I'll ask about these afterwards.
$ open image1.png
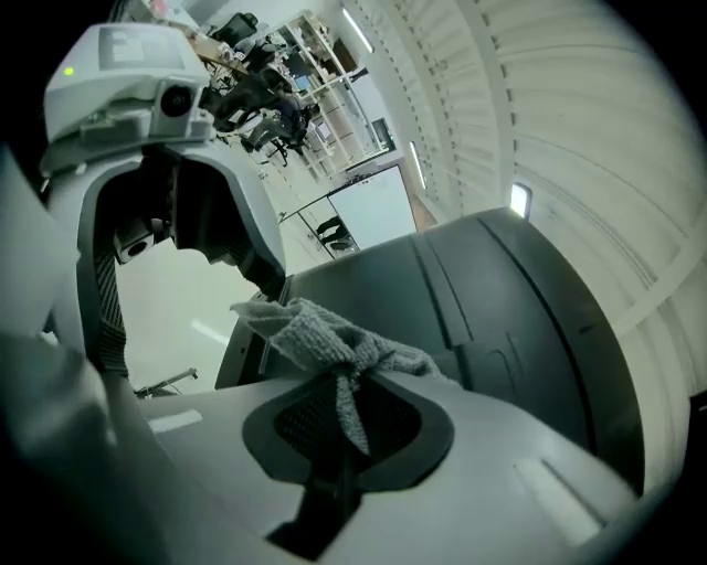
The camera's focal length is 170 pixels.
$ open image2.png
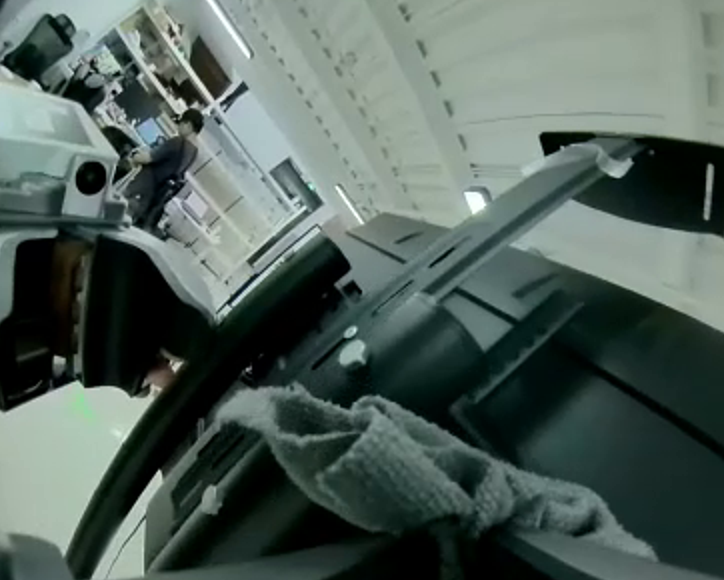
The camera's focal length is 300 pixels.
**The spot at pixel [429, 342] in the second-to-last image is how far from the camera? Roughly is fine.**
7 inches.

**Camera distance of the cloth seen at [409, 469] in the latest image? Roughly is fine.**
3 inches.

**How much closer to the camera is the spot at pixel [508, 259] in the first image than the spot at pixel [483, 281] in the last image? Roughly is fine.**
6 inches.

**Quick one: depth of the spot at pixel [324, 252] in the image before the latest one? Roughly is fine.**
129 inches.

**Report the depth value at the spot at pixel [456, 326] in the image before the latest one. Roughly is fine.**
7 inches.

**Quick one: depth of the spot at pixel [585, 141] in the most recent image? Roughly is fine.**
12 inches.

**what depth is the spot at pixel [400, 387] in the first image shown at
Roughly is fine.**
3 inches.

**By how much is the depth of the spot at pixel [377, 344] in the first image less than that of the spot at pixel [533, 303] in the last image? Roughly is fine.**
7 inches.

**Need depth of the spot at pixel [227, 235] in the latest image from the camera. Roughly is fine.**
185 inches.

